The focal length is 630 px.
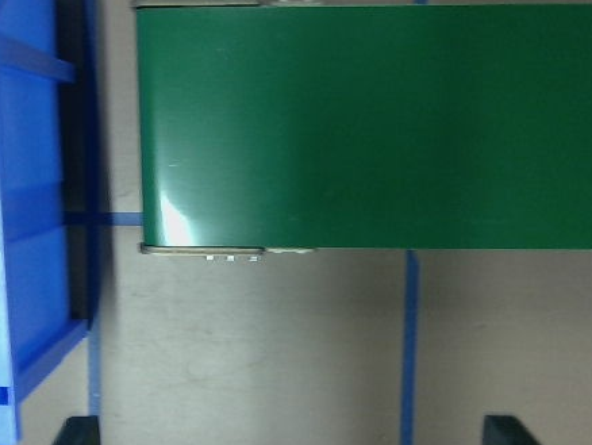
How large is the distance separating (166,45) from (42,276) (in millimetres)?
175

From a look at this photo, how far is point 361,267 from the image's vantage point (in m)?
0.475

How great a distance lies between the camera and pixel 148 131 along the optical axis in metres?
0.390

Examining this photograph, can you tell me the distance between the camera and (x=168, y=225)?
398 mm

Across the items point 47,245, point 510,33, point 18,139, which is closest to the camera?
point 18,139

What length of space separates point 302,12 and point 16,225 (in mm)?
216

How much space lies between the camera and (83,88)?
1.481 feet

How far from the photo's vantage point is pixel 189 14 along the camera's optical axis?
15.00 inches

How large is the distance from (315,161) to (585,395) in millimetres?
281

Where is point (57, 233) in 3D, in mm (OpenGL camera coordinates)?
(-172, -8, -442)

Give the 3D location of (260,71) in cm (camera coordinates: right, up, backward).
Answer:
(-2.2, 9.5, -38.8)

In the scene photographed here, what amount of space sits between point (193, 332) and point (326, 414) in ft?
0.392

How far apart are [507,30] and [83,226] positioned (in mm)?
322

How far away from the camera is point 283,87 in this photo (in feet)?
1.279

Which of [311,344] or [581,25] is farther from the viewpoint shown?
[311,344]

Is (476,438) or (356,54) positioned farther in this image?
(476,438)

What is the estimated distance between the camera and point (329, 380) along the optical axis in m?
0.485

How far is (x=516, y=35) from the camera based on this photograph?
1.281 feet

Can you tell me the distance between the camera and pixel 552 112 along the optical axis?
39.7cm

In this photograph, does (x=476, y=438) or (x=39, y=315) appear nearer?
(x=39, y=315)

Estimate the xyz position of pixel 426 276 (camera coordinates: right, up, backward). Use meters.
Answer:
(0.097, -0.040, -0.477)

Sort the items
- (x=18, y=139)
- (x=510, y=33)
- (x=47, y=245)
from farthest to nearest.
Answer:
(x=47, y=245) → (x=510, y=33) → (x=18, y=139)

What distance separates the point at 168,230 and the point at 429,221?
0.165m
